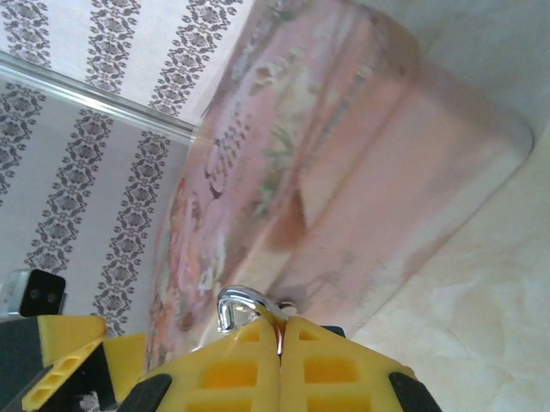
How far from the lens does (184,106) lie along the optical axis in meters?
0.771

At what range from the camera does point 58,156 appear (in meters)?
0.699

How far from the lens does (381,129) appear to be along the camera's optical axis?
0.105 meters

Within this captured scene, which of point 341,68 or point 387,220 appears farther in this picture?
point 387,220

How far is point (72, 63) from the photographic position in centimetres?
67.9

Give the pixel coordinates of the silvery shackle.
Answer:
(234,302)

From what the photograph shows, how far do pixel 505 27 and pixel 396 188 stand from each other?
104mm

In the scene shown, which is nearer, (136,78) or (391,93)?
(391,93)

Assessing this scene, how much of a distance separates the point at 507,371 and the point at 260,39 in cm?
19.1

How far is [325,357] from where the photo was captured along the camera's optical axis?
7.1cm

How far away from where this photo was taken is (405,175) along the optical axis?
0.392ft

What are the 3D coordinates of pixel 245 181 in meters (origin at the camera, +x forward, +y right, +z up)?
(0.152, -0.013, 0.013)

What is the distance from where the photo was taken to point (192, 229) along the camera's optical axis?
8.45 inches

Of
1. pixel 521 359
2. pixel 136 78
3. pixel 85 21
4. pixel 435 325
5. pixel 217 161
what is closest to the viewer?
pixel 521 359

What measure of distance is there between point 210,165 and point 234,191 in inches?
2.45

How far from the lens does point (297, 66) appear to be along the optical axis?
0.435 ft

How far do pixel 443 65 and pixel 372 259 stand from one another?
11.6 centimetres

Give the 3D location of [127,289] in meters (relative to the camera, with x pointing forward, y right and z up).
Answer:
(0.701, -0.308, -0.167)
